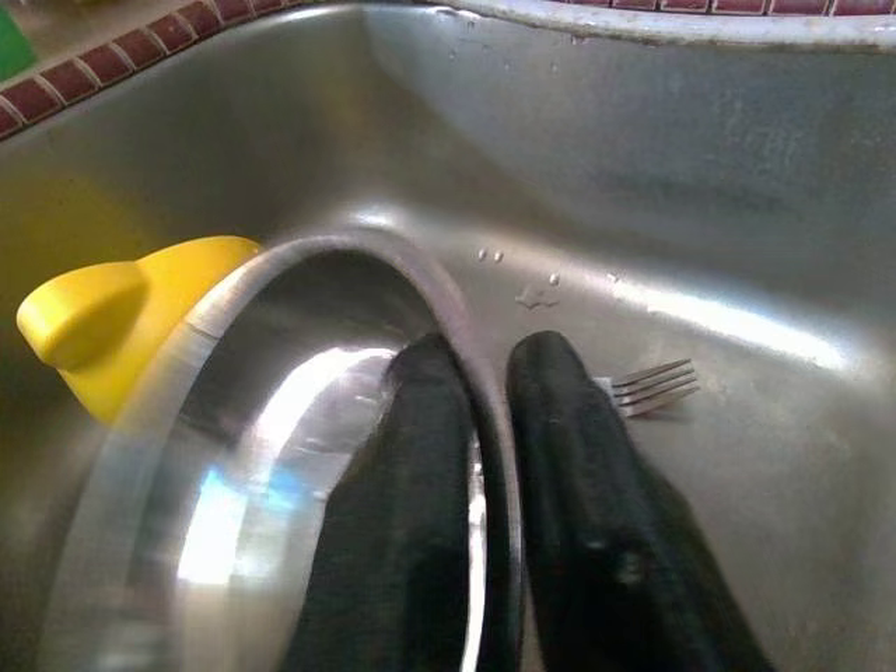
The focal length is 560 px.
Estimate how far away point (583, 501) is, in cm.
6.2
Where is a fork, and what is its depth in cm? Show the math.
Position in the image: (651, 385)
Opposite edges: (643, 370), (653, 411)
Span in pixels = sqrt((653 - 643)^2 + (411 - 370)^2) = 42 px
Actual span: about 2.1 cm
Depth = focal length * actual span / span in pixels = 560 * 2.1 / 42 = 28.0 cm
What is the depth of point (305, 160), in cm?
33.7
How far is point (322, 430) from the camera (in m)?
0.160
